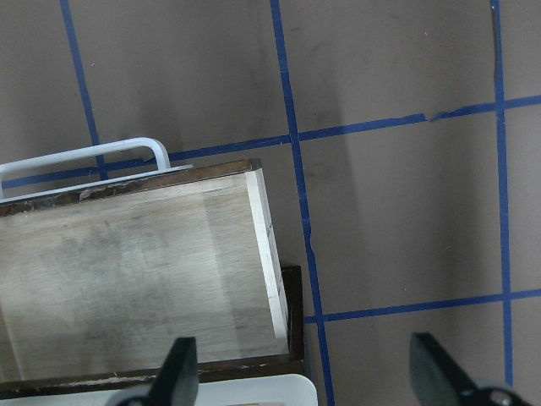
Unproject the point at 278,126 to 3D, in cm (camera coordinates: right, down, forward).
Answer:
(0.4, -8.8, 46.5)

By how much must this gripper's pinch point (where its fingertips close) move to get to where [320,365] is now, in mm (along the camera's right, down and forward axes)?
(50, 162, 366)

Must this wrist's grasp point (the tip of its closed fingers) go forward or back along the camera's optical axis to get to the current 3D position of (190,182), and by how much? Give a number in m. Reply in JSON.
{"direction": "forward", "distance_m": 0.147}

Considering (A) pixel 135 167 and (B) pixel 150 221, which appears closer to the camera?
(B) pixel 150 221

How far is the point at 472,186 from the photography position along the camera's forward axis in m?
0.465

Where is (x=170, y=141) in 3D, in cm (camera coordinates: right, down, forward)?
(-12.8, -7.2, 47.7)

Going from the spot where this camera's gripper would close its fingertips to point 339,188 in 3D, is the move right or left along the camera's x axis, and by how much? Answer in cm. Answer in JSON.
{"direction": "right", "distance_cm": 6.7}

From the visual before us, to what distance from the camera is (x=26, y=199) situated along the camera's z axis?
12.65 inches

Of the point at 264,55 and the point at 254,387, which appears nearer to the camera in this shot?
the point at 254,387

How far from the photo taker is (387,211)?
1.567ft

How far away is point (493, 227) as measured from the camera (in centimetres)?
47.4

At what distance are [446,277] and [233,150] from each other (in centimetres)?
30.8

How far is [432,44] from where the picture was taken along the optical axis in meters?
0.435

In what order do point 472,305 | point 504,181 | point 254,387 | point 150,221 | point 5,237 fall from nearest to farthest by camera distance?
point 254,387 < point 150,221 < point 5,237 < point 504,181 < point 472,305

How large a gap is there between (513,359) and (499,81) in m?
0.354

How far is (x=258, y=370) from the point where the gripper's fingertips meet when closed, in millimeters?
164

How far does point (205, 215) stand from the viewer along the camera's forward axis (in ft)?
1.114

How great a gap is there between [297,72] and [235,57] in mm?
73

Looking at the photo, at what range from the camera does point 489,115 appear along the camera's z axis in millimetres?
447

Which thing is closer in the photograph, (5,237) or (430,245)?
(5,237)

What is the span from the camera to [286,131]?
466mm

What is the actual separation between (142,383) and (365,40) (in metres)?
0.407

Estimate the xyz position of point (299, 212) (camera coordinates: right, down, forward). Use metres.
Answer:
(0.030, 0.015, 0.485)

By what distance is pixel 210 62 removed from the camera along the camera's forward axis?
1.490 ft

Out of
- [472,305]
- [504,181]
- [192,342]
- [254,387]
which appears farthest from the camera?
[472,305]

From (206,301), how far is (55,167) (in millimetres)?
288

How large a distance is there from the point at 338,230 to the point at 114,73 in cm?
33.0
